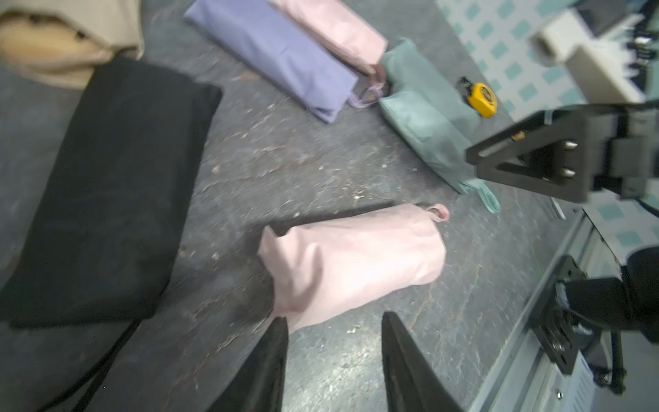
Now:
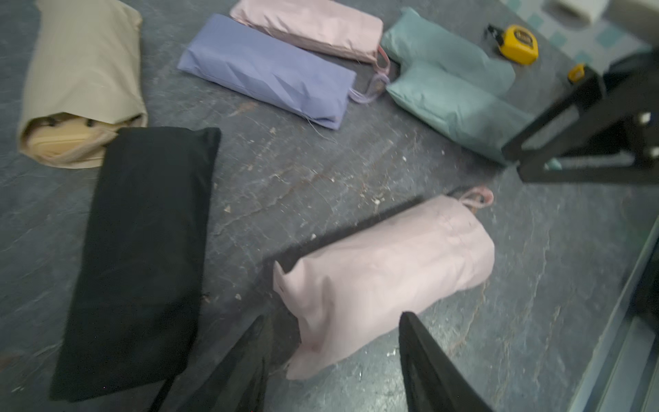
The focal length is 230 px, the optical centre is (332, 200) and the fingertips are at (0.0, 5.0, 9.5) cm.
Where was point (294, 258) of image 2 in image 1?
[281, 227]
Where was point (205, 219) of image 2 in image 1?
[195, 173]
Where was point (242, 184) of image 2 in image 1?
[234, 149]
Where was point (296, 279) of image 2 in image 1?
[288, 243]
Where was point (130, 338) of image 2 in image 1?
[105, 270]
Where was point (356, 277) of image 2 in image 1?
[342, 252]
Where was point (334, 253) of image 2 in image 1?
[323, 228]
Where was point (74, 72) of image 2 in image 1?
out of view
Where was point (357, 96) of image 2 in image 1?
[354, 99]
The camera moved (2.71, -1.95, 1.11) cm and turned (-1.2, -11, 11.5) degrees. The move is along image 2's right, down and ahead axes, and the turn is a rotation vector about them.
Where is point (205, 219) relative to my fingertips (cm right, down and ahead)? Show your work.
In image 1: (195, 173)
Lens distortion: small
With the camera's turn undone = (195, 173) rotated by (1.2, 11, -11.5) degrees = (246, 192)
Shift in x = 246 − 205 = 41 px
Pixels from centre = 246 − 332 = -86 px
Depth = (focal length × move right − pixels from centre × move ahead) / shift = (230 × 2.71 − (-86) × 1.11) / 41 = (623.3 − (-95.46)) / 41 = 718.76 / 41 = 17.5 cm
Right of the camera = (x − centre x) × depth / focal length = (205 − 332) × 17.5 / 230 = -9.7 cm
Down from the camera = (y − centre y) × depth / focal length = (219 − 200) × 17.5 / 230 = 1.4 cm
Offset = (right, down, depth) − fingertips = (-9.7, 1.4, 17.5) − (0.0, 5.0, 9.5) = (-9.7, -3.6, 8.0) cm
Between the fingers? no
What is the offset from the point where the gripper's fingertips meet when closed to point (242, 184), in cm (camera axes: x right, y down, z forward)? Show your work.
In image 1: (234, 149)
Lens distortion: small
With the camera's turn undone = (234, 149) rotated by (1.2, 11, -11.5) degrees = (274, 162)
Shift in x = 274 − 242 = 32 px
Pixels from centre = 274 − 332 = -58 px
Depth = (focal length × move right − pixels from centre × move ahead) / shift = (230 × 2.71 − (-58) × 1.11) / 32 = (623.3 − (-64.38)) / 32 = 687.68 / 32 = 21.5 cm
Right of the camera = (x − centre x) × depth / focal length = (242 − 332) × 21.5 / 230 = -8.4 cm
Down from the camera = (y − centre y) × depth / focal length = (184 − 200) × 21.5 / 230 = -1.5 cm
Offset = (right, down, depth) − fingertips = (-8.4, -1.5, 21.5) − (0.0, 5.0, 9.5) = (-8.4, -6.5, 12.0) cm
Between the fingers? no
